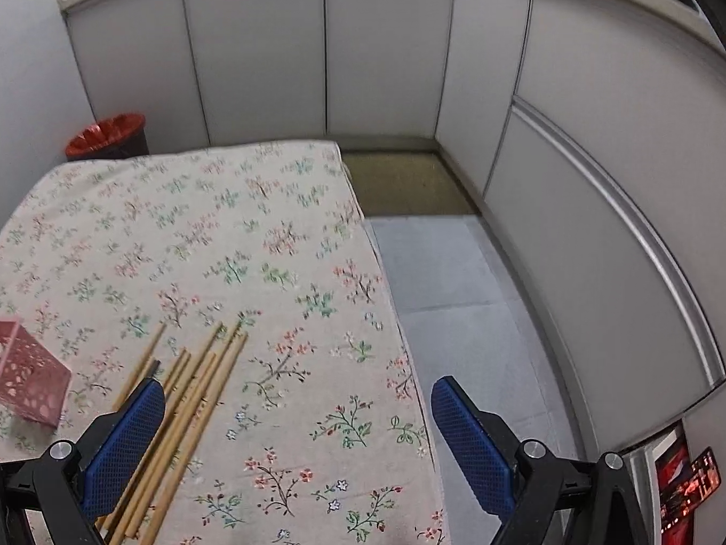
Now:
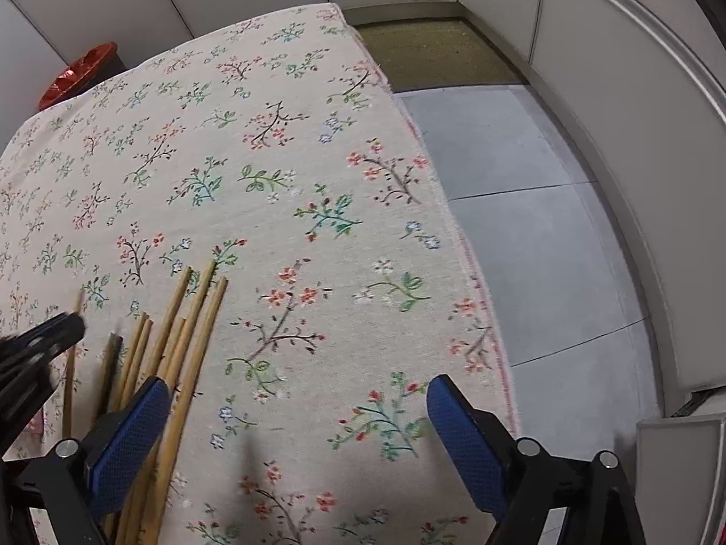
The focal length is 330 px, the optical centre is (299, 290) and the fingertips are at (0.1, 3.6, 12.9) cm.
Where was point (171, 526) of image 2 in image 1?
[181, 500]
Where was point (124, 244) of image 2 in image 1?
[164, 297]
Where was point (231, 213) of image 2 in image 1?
[252, 292]
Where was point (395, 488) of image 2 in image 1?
[352, 466]
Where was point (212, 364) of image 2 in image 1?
[233, 385]
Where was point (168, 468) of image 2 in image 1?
[188, 454]
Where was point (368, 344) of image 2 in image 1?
[337, 379]
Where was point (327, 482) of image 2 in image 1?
[307, 461]
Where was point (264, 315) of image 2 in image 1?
[272, 357]
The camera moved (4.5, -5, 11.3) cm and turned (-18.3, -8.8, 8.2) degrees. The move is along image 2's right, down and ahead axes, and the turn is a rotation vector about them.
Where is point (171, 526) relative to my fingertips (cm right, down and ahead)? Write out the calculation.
Match in image 1: (181, 500)
Lens distortion: too large to triangulate
Depth by eye ≈ 16.3 cm
Right of the camera ≈ -8.4 cm
Down from the camera ≈ 15.5 cm
From the fingertips = (right, down, depth) - fingertips = (-8.4, 15.5, 16.3) - (0.1, 3.6, 12.9) = (-8.5, 11.9, 3.4) cm
Is that point where the fingertips would close? no
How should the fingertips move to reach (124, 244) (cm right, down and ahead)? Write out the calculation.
Match in image 1: (164, 297)
Lens distortion: too large to triangulate
Depth by eye ≈ 24.9 cm
Right of the camera ≈ -14.9 cm
Down from the camera ≈ -3.9 cm
From the fingertips = (right, down, depth) - fingertips = (-14.9, -3.9, 24.9) - (0.1, 3.6, 12.9) = (-15.0, -7.5, 12.0) cm
Is that point where the fingertips would close? no
